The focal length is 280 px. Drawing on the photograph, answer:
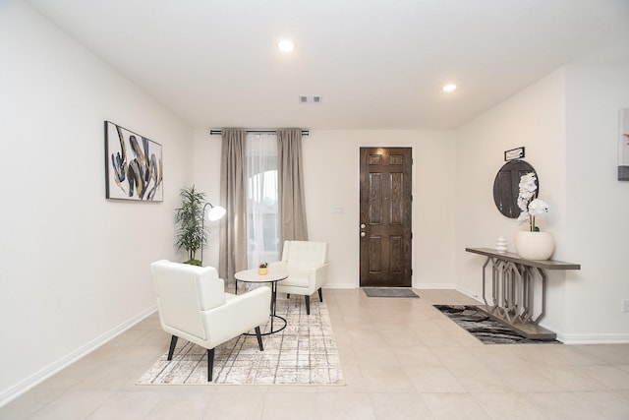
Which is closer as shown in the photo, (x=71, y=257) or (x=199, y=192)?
(x=71, y=257)

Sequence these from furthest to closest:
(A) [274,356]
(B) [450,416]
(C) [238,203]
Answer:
(C) [238,203] > (A) [274,356] > (B) [450,416]

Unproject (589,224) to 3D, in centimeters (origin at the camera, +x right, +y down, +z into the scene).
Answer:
(266, 14, 267)

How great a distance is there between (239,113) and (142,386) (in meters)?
3.34

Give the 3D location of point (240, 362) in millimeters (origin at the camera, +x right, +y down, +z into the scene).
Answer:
(-627, 1287, 2328)

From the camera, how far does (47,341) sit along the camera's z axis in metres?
2.09

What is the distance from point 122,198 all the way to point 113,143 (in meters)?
0.56

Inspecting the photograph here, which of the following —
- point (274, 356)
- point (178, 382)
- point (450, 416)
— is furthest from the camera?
point (274, 356)

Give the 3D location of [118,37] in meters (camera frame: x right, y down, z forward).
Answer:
(-1.62, -1.42, 2.27)

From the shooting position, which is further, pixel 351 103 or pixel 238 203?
pixel 238 203

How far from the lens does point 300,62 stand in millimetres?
2621

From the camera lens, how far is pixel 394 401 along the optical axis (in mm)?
1853

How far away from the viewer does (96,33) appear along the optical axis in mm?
2234

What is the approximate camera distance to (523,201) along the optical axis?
117 inches

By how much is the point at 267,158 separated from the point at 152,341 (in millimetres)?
3060

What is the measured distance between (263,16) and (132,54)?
4.55ft

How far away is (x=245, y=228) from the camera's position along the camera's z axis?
15.1 ft

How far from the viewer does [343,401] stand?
185 centimetres

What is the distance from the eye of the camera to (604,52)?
8.13 feet

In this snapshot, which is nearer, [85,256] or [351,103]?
[85,256]

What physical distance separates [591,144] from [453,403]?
275 centimetres

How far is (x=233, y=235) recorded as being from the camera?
4602mm

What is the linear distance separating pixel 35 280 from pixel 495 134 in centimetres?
500
